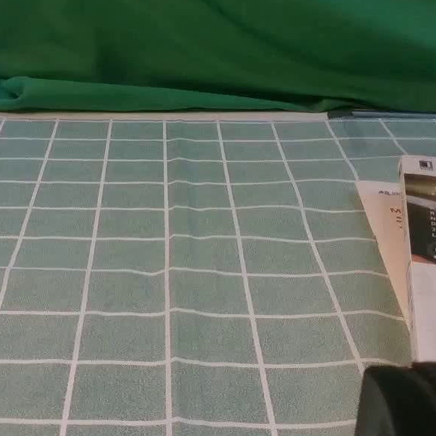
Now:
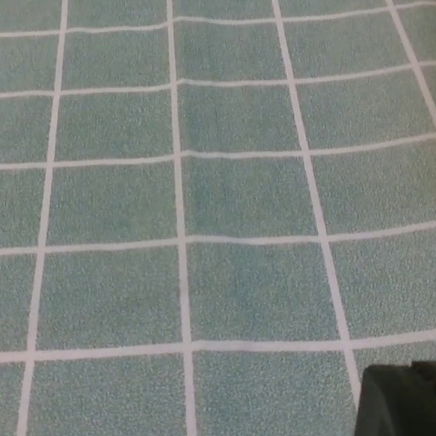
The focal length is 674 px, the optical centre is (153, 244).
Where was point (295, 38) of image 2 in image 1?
[265, 333]
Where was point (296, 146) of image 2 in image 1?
[265, 421]
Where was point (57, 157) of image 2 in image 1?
[71, 417]
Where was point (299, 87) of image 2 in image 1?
[268, 372]
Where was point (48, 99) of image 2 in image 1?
[67, 368]
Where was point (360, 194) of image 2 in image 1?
out of view
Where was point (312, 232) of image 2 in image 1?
out of view
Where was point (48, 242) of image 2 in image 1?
out of view
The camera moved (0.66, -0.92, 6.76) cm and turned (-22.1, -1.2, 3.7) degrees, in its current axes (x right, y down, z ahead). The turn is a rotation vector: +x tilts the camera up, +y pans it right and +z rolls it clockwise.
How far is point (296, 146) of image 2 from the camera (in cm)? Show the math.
Same point in image 1: (265, 421)
Lens distortion: small
Corrected for the turn = (265, 421) rotated by (22.1, 1.2, -3.7) degrees = (280, 149)
Parallax in x = 280 − 296 = -16 px
Pixels from centre = 280 − 153 = 127 px
Depth = (focal length × move right − pixels from centre × move ahead) / parallax = (674 × 0.66 − 127 × 6.76) / (-16) = (444.84 − 858.52) / (-16) = -413.68 / (-16) = 25.9 cm
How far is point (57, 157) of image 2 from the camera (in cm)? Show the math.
Same point in image 1: (71, 417)
Lens distortion: small
Corrected for the turn = (71, 417) rotated by (22.1, 1.2, -3.7) degrees = (90, 157)
Parallax in x = 90 − 57 = 33 px
Pixels from centre = 90 − 153 = -63 px
Depth = (focal length × move right − pixels from centre × move ahead) / parallax = (674 × 0.66 − (-63) × 6.76) / 33 = (444.84 − (-425.88)) / 33 = 870.72 / 33 = 26.4 cm
